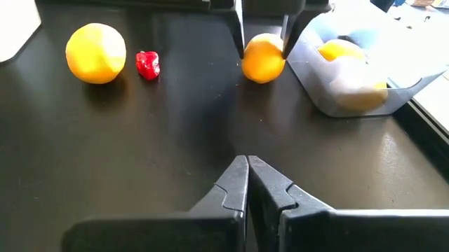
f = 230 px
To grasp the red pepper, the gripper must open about 2.6 cm.
